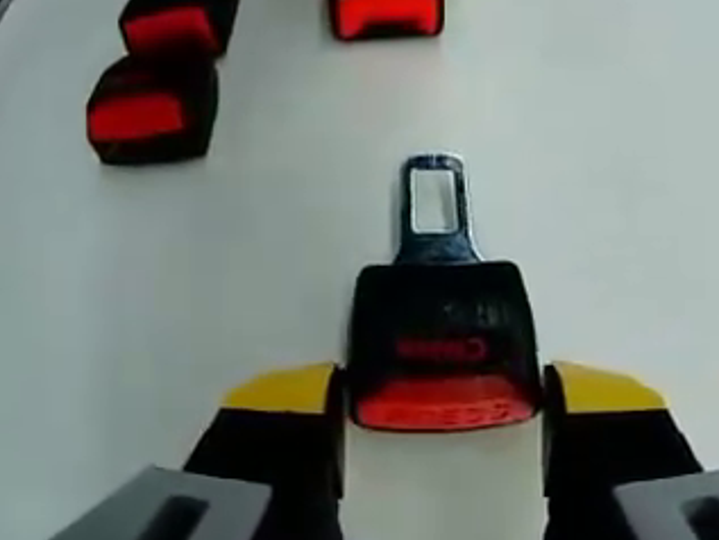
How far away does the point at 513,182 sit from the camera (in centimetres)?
16.7

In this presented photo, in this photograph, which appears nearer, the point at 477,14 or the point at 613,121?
the point at 613,121

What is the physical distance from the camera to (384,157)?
0.175 metres

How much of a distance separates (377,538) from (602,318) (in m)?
0.100

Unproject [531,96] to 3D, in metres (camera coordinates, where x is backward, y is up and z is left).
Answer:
(-0.181, 0.071, -0.071)

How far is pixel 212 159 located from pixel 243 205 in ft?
0.087

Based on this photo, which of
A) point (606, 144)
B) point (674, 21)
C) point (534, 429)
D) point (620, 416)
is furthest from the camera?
point (674, 21)

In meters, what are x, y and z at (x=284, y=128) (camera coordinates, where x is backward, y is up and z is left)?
(-0.185, 0.055, 0.031)

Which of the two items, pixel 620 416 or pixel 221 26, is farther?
pixel 221 26

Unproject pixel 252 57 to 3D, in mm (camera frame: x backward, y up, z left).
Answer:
(-202, 95, 51)

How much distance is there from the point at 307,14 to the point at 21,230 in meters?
0.173

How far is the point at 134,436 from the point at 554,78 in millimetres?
216

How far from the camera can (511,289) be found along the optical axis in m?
0.128

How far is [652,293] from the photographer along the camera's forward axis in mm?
145

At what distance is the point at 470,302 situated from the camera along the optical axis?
0.418 feet

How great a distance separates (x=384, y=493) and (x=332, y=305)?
62 millimetres

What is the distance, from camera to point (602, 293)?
0.148m

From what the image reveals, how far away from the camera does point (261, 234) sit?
0.552 feet

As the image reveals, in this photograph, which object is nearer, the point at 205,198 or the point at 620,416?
the point at 620,416

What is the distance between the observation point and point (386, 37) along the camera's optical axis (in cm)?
19.9

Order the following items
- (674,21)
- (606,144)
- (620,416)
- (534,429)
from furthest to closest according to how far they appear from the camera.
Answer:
(674,21) → (606,144) → (534,429) → (620,416)

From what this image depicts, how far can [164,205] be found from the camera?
17.7 cm

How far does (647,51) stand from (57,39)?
0.336 meters
